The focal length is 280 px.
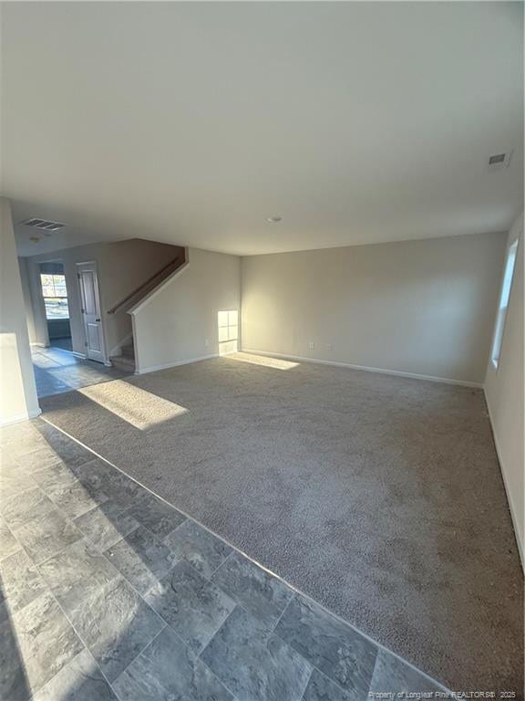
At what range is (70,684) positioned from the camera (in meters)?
1.11

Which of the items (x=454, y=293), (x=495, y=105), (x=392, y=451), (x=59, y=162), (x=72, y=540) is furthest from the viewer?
(x=454, y=293)

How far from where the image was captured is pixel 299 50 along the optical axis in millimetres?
1122

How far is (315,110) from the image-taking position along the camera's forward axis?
149 cm

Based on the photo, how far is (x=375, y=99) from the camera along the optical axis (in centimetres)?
140

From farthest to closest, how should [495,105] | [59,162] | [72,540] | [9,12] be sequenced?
[59,162] → [72,540] → [495,105] → [9,12]

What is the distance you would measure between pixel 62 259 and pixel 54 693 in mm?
7423

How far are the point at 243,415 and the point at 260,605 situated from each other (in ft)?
7.23

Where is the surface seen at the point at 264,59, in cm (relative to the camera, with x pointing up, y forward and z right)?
(120, 117, 1)

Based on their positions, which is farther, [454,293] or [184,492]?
[454,293]

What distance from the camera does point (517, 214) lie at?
331 cm

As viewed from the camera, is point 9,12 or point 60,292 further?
point 60,292

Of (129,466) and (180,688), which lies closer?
(180,688)

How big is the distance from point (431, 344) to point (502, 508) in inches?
130

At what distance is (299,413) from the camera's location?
365cm

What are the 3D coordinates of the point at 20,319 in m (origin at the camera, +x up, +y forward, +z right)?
(0.34, 3.17, -2.72)

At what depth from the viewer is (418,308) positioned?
16.1 ft

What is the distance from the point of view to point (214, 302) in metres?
6.45

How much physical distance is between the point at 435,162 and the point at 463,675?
9.30 feet

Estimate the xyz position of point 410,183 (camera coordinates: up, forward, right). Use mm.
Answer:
(1425, 2420, 1269)

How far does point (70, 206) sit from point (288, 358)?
4.74 m

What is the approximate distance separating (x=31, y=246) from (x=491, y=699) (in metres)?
8.26

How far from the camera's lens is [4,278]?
3.01 m
